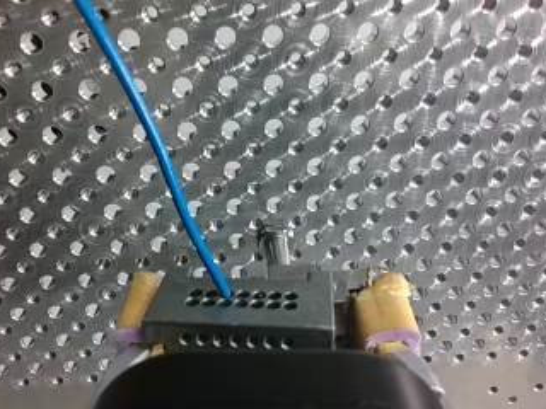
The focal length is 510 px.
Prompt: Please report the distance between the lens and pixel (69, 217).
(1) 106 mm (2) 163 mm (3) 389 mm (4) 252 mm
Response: (4) 252 mm

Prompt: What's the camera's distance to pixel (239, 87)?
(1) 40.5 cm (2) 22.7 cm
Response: (2) 22.7 cm

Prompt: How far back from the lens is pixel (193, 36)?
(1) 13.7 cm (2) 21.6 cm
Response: (2) 21.6 cm

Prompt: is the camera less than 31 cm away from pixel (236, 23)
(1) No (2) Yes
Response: (2) Yes

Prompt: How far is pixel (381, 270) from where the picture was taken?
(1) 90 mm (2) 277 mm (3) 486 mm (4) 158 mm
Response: (2) 277 mm

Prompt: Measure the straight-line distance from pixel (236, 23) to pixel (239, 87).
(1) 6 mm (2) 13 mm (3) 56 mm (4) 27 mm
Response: (4) 27 mm

